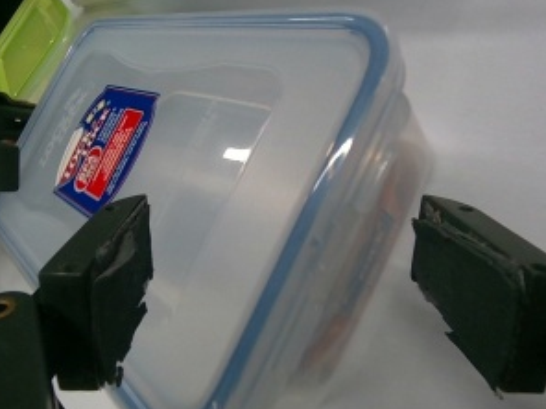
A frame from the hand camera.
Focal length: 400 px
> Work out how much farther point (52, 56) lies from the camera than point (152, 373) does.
Around 181 millimeters.
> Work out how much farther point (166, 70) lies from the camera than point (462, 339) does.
Around 63 millimeters.
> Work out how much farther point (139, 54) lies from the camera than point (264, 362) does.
Around 69 millimeters.
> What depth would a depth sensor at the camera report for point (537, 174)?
Around 137 millimeters.
